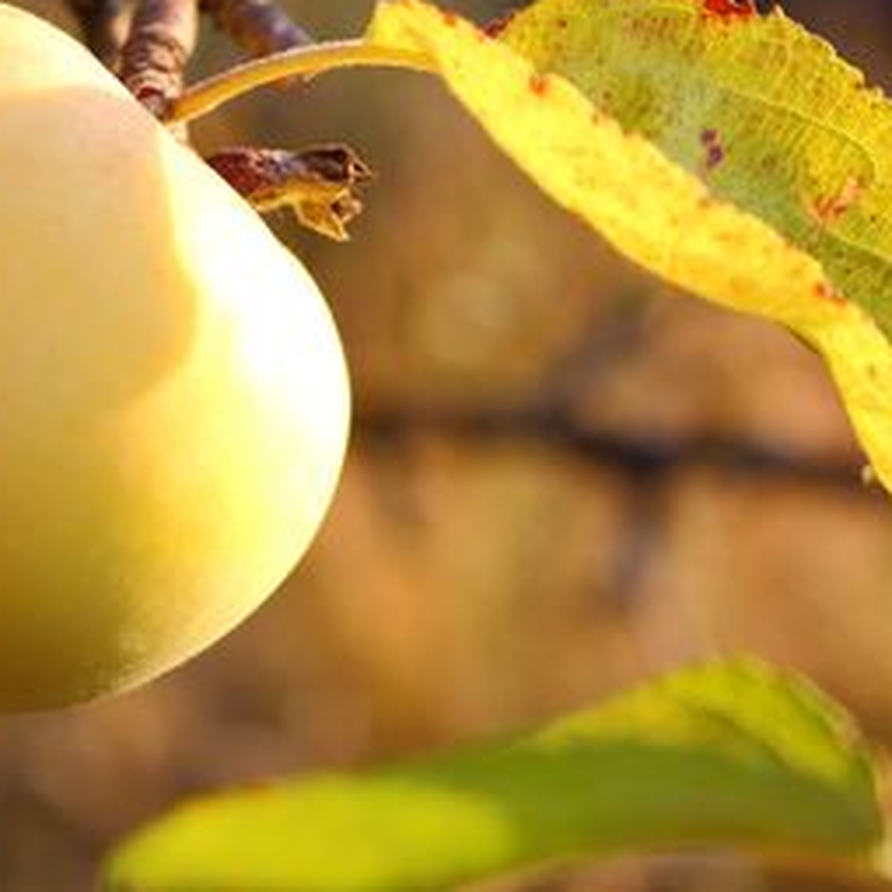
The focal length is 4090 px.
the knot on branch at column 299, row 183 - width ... 0.7 cm.
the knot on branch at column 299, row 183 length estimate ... 1.5 cm.
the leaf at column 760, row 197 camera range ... 38.0 cm.
